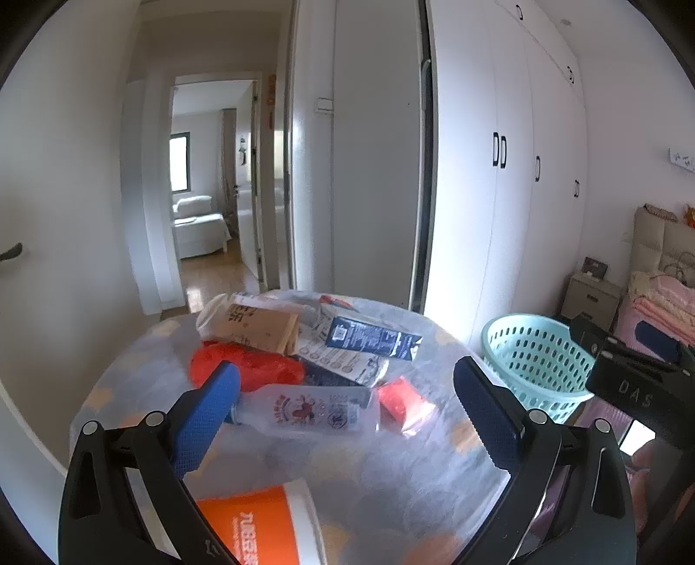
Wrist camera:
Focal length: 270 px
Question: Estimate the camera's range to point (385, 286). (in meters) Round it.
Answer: Roughly 0.94 m from the viewpoint.

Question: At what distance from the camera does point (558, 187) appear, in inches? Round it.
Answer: I'd estimate 44 in.

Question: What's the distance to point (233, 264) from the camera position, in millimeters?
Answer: Maybe 3176 mm.

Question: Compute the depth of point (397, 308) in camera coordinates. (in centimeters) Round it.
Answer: Estimated at 50 cm.

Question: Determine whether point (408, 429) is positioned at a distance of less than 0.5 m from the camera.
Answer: Yes

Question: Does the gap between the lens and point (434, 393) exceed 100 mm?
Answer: Yes

